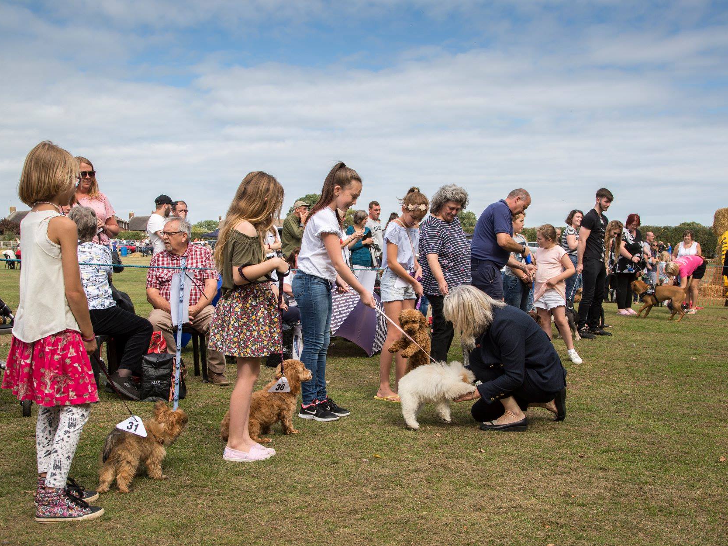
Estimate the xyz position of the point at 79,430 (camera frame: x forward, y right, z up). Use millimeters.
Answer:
(3187, -1505, -833)

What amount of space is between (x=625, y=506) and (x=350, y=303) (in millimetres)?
4815

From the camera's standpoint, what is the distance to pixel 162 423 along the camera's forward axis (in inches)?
149

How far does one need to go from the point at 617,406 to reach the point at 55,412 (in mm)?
4662

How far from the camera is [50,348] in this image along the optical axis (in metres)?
3.05

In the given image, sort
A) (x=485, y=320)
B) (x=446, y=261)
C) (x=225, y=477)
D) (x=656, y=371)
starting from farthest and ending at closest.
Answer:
(x=656, y=371) > (x=446, y=261) > (x=485, y=320) > (x=225, y=477)

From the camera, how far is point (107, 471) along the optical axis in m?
3.55

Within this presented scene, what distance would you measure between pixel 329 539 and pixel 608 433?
274 cm

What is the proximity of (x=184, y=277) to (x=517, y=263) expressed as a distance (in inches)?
183

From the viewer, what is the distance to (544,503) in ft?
10.9

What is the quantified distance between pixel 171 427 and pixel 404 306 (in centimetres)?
264

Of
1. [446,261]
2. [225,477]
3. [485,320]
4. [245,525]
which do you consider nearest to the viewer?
[245,525]

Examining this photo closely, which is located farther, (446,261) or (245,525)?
(446,261)

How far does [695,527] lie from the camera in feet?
9.92

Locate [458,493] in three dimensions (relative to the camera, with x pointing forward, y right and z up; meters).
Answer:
(3.50, 0.56, -1.30)

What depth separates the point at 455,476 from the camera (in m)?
3.78

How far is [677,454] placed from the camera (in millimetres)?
4141

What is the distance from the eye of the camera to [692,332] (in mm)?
10720

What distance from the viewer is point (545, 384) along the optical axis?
463 cm

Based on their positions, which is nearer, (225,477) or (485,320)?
(225,477)

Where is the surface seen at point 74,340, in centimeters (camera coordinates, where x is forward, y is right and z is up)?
(311, -149, -35)

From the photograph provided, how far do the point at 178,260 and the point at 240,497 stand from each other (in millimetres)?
3643

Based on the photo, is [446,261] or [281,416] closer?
[281,416]
